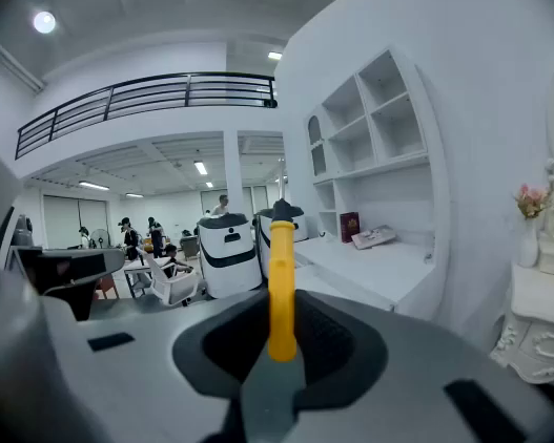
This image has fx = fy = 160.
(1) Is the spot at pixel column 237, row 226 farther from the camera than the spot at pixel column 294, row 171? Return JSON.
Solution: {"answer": false}
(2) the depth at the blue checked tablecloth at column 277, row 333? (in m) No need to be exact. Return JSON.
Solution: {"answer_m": null}
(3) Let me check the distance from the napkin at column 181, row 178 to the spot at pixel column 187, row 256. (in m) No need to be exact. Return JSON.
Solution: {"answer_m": null}
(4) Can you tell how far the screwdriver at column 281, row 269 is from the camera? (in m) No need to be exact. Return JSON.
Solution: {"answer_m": 0.1}
